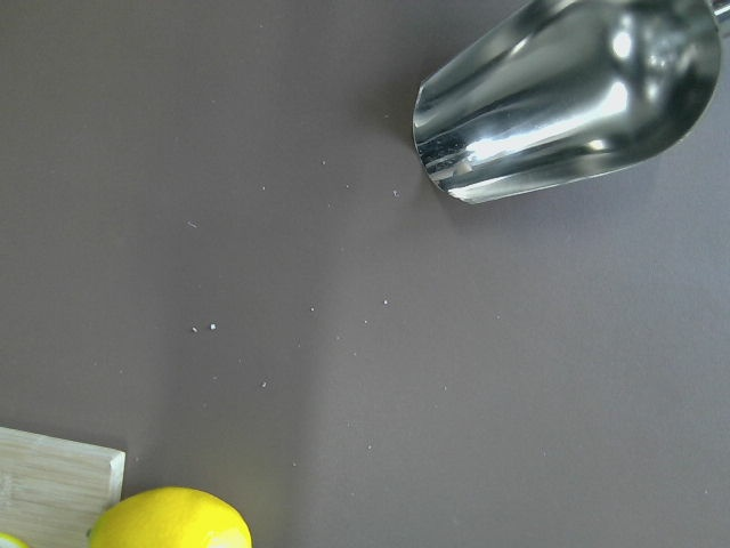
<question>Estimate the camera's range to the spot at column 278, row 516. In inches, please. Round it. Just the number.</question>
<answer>13</answer>
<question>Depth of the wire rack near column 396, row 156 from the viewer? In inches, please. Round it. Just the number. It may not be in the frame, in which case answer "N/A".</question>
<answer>N/A</answer>
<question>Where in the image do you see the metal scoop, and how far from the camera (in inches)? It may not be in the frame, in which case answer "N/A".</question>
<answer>column 569, row 96, 11in</answer>
